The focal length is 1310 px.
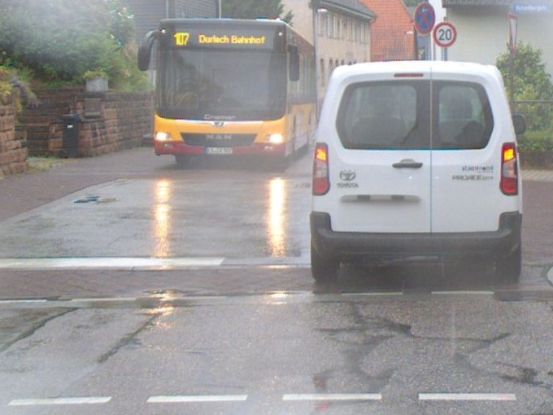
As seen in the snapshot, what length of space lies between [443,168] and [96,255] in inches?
164

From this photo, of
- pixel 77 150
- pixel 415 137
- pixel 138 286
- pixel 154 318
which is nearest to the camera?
pixel 154 318

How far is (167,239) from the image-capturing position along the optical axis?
14075 millimetres

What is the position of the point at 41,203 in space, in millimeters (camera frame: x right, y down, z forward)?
(-3035, -70, 17656)

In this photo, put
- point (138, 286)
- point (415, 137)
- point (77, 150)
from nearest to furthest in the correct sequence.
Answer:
1. point (415, 137)
2. point (138, 286)
3. point (77, 150)

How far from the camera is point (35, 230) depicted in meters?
14.9

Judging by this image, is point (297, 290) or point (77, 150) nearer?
point (297, 290)

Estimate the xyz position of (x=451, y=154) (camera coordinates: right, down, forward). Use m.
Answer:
(1.39, -0.40, 10.40)

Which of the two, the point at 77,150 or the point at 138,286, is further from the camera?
the point at 77,150

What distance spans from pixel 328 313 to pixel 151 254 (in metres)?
3.34

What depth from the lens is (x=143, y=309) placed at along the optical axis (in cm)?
1019

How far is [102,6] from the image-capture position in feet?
123

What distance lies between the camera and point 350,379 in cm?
1043

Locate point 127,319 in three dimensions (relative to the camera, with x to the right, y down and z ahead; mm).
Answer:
(-1026, 735, 9464)

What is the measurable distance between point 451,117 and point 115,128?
75.9ft

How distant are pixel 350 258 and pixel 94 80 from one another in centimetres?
2422

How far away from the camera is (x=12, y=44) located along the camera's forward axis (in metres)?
35.5

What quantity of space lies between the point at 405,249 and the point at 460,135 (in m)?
0.96

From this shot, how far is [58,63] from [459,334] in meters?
28.0

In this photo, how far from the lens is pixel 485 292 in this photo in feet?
34.1

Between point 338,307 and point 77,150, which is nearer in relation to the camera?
point 338,307

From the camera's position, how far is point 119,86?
36.8 metres

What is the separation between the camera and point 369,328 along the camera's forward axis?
1051cm
